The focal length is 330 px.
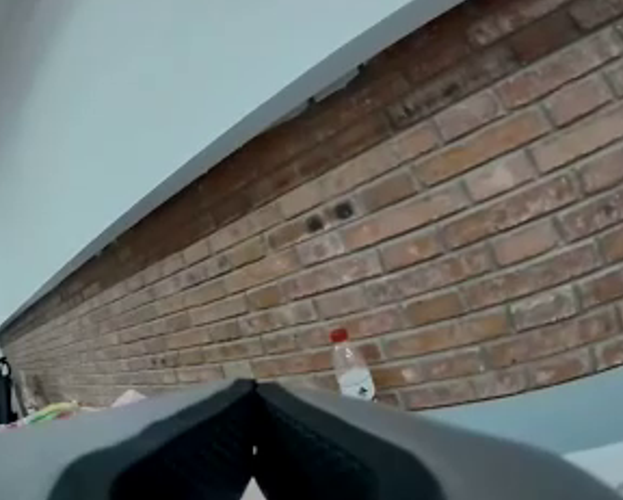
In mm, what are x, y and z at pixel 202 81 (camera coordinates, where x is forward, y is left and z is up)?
(590, 216, 348)

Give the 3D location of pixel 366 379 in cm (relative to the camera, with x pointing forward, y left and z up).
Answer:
(62.2, -11.0, -24.9)

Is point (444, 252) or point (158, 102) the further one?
point (158, 102)

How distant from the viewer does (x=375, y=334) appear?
67.1 cm

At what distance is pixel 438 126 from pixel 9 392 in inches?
118.29

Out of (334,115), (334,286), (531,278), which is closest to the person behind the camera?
(531,278)

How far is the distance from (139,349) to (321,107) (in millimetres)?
1041

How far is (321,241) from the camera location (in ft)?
2.268

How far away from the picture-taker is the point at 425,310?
2.029ft

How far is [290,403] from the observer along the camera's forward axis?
9.9 centimetres

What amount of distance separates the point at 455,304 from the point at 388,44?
1.543 feet

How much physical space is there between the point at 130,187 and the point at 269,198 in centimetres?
37.7

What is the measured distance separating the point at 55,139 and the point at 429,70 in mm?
1244

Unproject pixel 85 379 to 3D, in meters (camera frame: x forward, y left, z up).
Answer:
(1.416, 1.159, -0.721)

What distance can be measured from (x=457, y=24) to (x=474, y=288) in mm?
463

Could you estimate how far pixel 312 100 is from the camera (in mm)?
640

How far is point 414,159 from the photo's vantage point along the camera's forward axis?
0.579 meters

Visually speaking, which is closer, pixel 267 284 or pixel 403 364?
pixel 403 364

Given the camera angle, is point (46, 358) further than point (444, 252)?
Yes

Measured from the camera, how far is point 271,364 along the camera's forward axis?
0.808 metres

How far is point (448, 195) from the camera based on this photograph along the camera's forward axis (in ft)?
1.856

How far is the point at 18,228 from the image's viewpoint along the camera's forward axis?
129.4cm

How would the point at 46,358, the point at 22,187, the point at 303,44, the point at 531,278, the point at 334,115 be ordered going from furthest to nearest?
the point at 46,358 → the point at 22,187 → the point at 334,115 → the point at 531,278 → the point at 303,44
